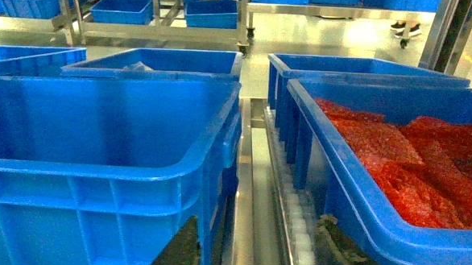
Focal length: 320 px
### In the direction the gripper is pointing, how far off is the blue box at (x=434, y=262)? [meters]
0.04 meters

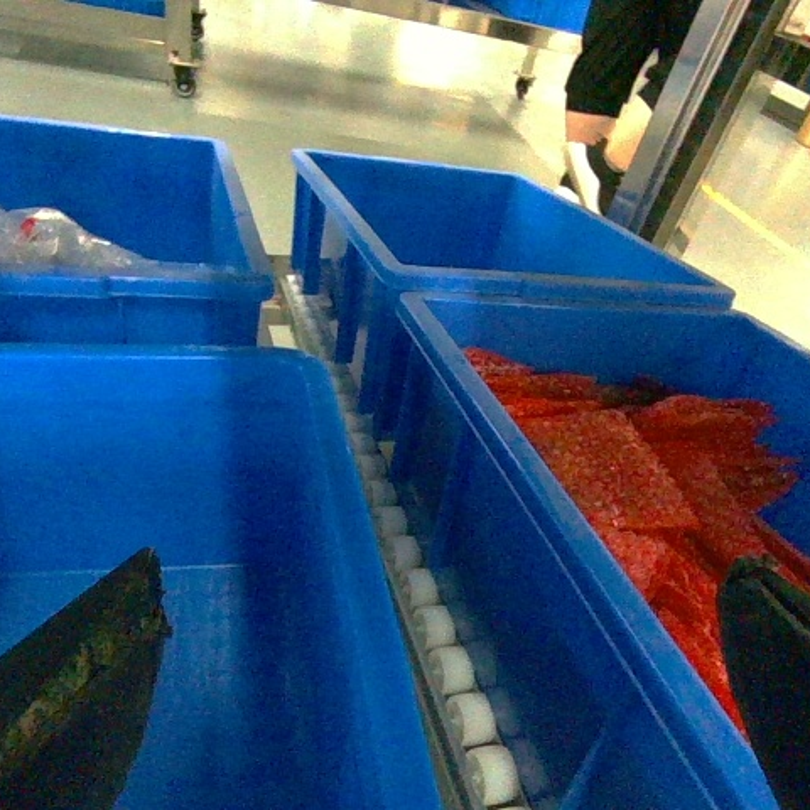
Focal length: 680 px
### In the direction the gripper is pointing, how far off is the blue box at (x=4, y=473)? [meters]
0.24 meters

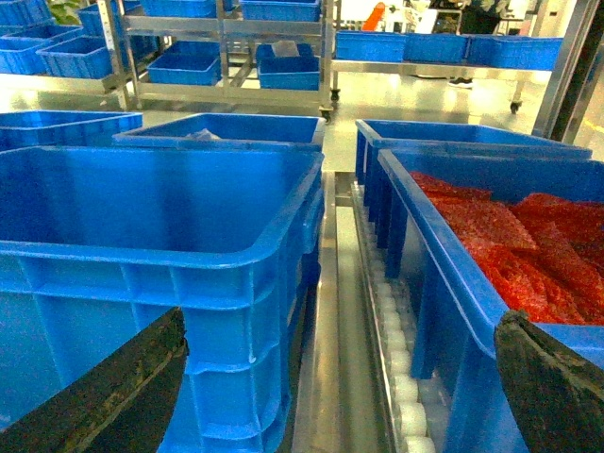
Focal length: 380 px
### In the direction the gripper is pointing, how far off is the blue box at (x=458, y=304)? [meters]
0.09 meters

